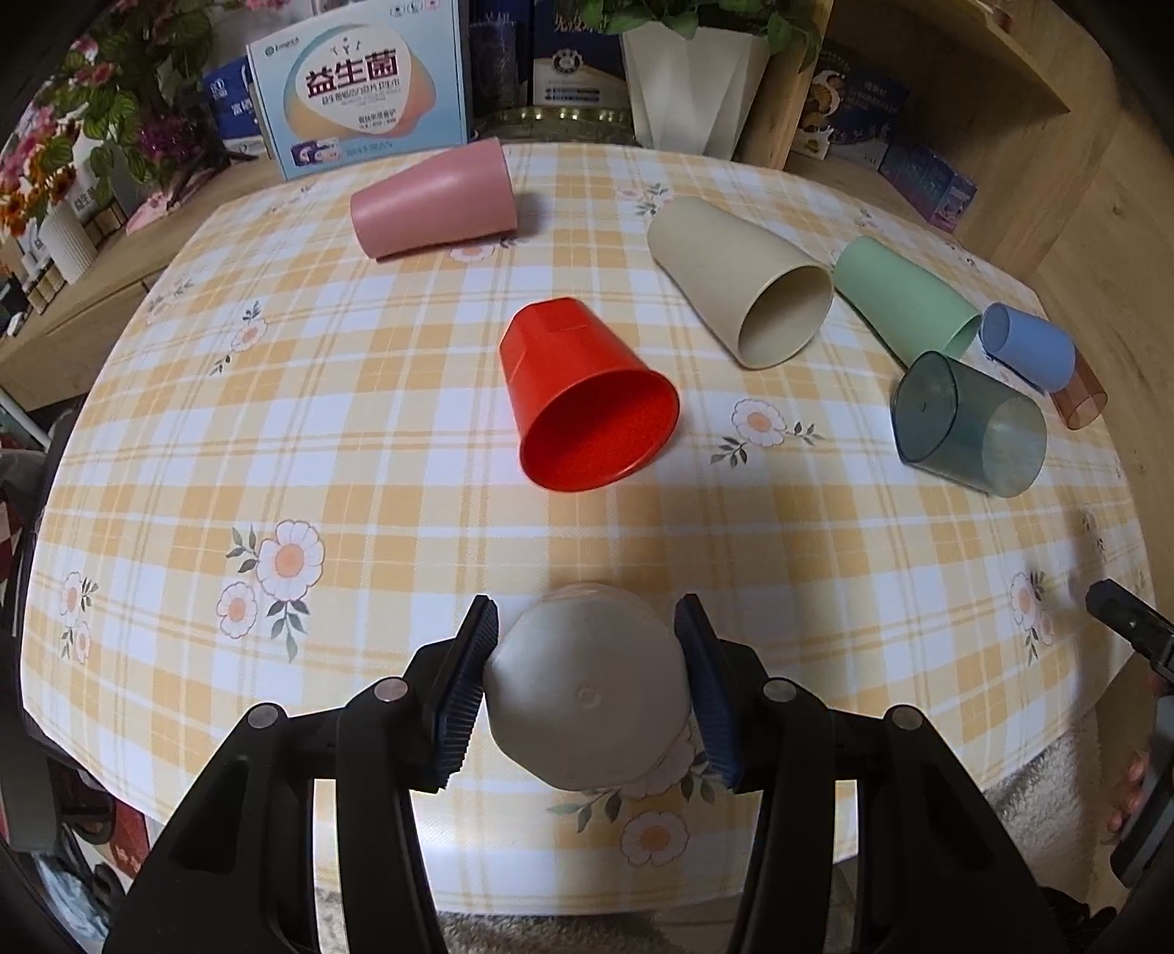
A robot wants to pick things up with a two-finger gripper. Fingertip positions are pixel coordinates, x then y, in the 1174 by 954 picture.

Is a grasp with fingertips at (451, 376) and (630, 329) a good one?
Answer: Yes

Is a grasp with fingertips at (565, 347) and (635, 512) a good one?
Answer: No

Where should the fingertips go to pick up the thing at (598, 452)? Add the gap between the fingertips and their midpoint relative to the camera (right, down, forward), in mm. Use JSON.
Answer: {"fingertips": [[473, 398], [657, 362]], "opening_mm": 80, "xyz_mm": [-6, -45, 183]}

